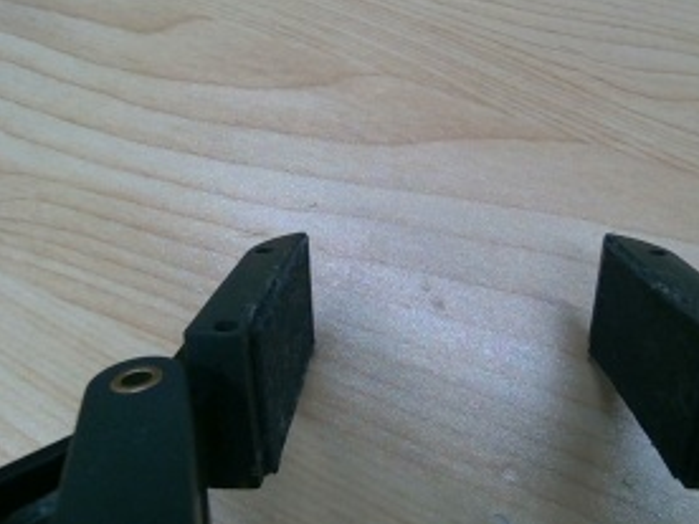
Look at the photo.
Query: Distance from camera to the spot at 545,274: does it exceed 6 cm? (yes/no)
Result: Yes.
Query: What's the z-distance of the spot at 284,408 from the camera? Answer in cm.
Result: Estimated at 8.2 cm.
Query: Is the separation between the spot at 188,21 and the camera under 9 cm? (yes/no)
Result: No.
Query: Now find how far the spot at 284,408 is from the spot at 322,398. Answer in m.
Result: My estimate is 0.030 m.
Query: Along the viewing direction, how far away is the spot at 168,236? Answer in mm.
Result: I'd estimate 132 mm.
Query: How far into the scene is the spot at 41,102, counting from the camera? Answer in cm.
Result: About 15.5 cm from the camera.
